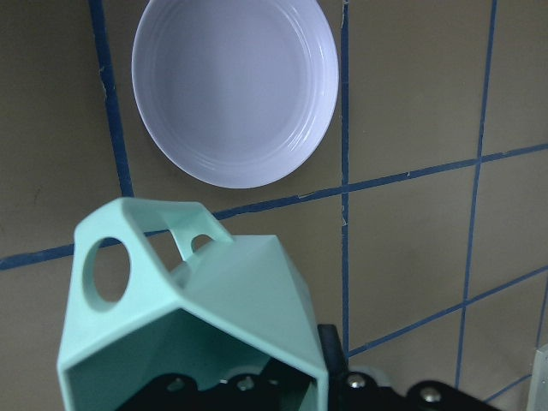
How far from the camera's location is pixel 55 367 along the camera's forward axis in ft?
1.21

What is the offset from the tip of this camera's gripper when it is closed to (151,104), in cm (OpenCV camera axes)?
(-11.7, -14.4, 17.2)

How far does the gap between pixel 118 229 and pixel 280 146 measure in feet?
0.96

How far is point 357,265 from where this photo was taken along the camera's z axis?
51.9 centimetres

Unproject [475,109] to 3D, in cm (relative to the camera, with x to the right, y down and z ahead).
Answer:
(27.6, -13.6, 54.9)

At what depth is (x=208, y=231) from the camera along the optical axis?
229 millimetres

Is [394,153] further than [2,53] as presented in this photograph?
Yes

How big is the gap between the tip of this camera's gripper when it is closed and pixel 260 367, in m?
0.05

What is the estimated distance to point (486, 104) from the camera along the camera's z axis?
559mm

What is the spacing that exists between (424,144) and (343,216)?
149 mm

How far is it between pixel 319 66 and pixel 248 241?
9.60 inches

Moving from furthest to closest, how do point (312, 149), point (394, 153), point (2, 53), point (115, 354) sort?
point (394, 153), point (312, 149), point (2, 53), point (115, 354)

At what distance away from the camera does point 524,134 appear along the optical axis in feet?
2.02

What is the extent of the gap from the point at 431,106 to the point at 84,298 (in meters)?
0.49

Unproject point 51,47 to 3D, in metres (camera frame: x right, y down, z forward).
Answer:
(-0.173, -0.123, 0.304)

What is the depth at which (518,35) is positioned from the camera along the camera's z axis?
21.83 inches

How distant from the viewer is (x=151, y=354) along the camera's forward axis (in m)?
0.17

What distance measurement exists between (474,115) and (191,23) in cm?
40.8

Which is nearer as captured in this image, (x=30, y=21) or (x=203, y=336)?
(x=203, y=336)

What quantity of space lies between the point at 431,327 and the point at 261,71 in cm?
47.9

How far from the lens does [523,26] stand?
55.5 cm

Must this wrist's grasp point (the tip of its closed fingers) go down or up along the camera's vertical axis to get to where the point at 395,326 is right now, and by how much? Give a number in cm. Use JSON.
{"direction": "down", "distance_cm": 11.9}

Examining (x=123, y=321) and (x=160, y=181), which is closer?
(x=123, y=321)

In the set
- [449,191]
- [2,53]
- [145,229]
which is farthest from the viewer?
[449,191]

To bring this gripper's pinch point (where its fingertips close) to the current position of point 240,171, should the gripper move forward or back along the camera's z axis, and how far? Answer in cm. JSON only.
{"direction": "forward", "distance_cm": 22.9}

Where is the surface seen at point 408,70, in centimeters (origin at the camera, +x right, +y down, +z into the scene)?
(15.8, -16.4, 47.6)

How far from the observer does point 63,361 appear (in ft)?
0.40
